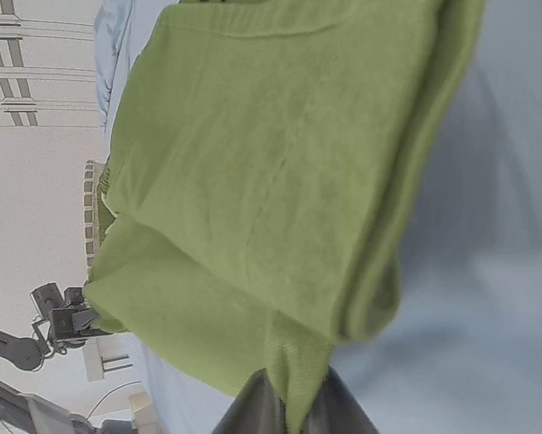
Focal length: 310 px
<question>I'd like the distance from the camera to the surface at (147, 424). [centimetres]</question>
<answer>48.6 cm</answer>
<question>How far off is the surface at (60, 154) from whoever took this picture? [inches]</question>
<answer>90.3 in</answer>
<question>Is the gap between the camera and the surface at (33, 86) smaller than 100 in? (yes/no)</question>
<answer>Yes</answer>
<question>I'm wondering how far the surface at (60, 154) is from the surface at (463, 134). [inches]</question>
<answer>114.6 in</answer>
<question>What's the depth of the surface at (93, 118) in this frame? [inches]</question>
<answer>85.1 in</answer>
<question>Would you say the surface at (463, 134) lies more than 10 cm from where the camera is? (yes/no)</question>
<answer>No</answer>
